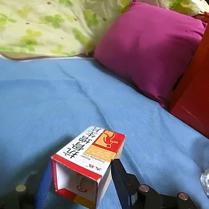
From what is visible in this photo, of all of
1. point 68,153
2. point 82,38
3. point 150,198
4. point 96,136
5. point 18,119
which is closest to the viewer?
point 150,198

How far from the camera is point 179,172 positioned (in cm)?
20.6

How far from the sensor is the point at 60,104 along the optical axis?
0.26 m

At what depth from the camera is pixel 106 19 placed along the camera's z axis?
25.25 inches

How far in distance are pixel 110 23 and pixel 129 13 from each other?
0.681 feet

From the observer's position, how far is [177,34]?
344mm

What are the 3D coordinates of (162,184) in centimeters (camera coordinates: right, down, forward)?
(9.4, 11.5, 17.3)

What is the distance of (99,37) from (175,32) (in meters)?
0.46

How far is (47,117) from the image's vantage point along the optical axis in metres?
0.23

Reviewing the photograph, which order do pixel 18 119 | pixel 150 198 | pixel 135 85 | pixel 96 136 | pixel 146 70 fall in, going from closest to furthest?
pixel 150 198
pixel 96 136
pixel 18 119
pixel 146 70
pixel 135 85

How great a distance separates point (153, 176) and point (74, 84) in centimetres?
26.4

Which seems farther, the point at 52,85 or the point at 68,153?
the point at 52,85

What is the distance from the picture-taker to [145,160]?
0.661 feet

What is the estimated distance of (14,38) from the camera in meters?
0.47

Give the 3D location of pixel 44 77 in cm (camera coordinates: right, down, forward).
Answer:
(-15.5, -7.7, 33.9)

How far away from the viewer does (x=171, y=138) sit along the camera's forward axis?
0.908 ft

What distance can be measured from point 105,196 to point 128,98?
25.6 centimetres

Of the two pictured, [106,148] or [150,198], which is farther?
[106,148]

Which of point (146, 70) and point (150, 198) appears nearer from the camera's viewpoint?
point (150, 198)

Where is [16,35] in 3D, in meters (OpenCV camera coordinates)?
(-0.367, -0.331, 0.473)

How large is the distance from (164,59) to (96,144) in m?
0.33

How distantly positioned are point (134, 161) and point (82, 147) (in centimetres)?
10.7

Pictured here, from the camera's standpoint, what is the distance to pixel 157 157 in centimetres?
21.8
